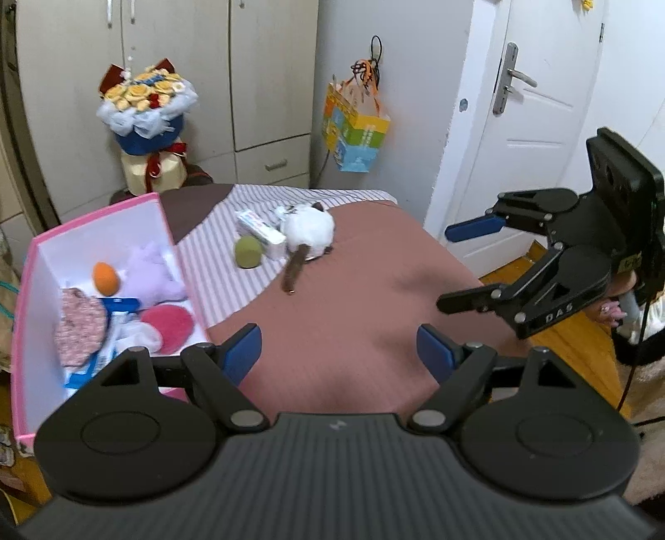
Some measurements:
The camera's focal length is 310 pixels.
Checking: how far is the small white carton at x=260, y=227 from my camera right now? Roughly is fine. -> The depth is 43cm.
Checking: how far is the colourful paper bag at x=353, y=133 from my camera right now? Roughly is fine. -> The depth is 84cm.
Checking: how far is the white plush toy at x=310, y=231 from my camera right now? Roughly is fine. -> The depth is 42cm.
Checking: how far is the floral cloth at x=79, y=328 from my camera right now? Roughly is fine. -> The depth is 25cm.
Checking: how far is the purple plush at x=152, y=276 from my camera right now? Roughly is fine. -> The depth is 35cm.
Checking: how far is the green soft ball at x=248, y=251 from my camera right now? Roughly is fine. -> The depth is 41cm.
